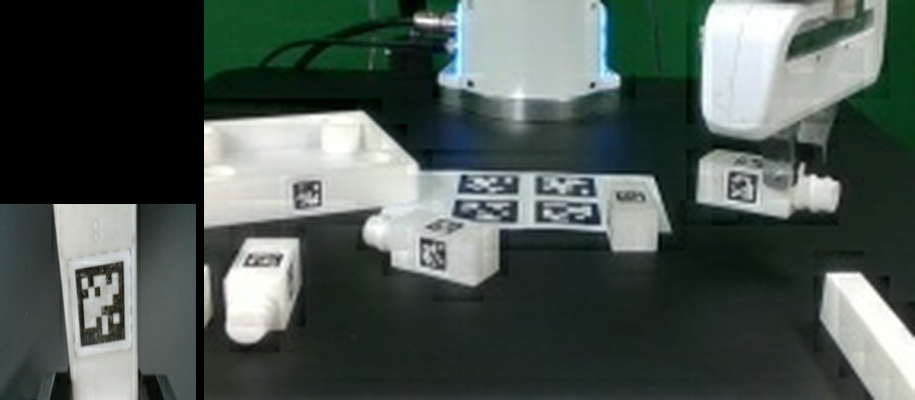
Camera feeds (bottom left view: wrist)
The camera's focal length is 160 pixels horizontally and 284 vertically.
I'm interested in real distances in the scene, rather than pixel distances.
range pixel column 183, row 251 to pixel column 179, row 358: 58 millimetres
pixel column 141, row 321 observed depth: 144 millimetres
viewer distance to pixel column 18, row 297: 135 millimetres
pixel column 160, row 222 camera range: 127 millimetres
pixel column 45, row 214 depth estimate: 122 millimetres
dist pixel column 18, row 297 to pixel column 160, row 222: 122 millimetres
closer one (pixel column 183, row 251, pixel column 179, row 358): pixel column 183, row 251
